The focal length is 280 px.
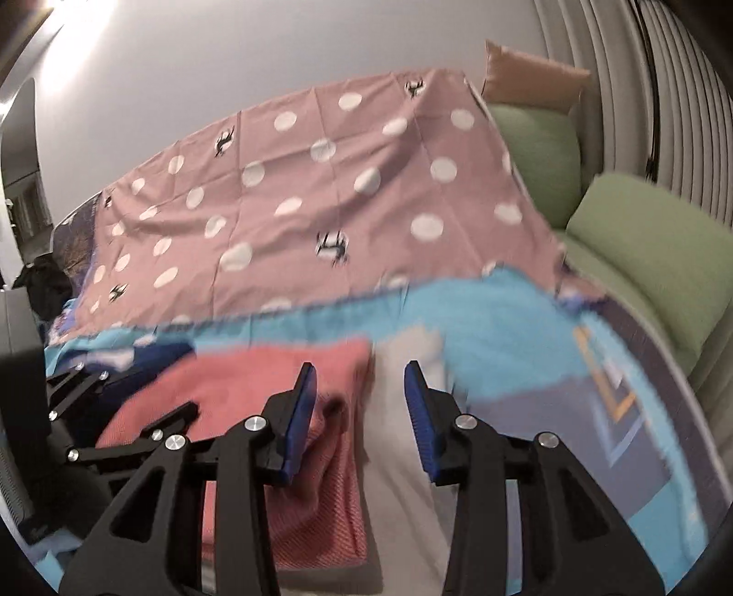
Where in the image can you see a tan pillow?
[532,74]

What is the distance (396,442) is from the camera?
0.146 m

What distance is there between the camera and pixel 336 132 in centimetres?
68.0

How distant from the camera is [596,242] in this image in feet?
1.778

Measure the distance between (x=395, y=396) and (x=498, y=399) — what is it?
11.1cm

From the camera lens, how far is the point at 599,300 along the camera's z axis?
353mm

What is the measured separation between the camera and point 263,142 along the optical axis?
0.695m

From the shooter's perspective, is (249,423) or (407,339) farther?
(407,339)

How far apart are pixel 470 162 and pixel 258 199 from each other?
566 millimetres

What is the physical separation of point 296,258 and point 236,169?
0.401 m

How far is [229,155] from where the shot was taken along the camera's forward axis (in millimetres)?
700

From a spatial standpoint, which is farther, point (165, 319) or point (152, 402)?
point (165, 319)

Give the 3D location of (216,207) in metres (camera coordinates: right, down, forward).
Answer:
(-0.411, -0.254, 0.684)

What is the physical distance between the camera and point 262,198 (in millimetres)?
676

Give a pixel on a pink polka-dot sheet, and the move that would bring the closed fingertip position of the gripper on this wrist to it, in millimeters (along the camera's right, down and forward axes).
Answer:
(321, 206), offset (-96, -245, 485)

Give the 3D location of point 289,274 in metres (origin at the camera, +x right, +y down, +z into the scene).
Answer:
(-0.139, -0.045, 0.519)

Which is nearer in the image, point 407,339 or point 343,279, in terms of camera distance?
point 407,339

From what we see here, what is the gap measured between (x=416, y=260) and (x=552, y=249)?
30.2cm

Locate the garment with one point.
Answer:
(257,381)

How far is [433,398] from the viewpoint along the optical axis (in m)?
0.091
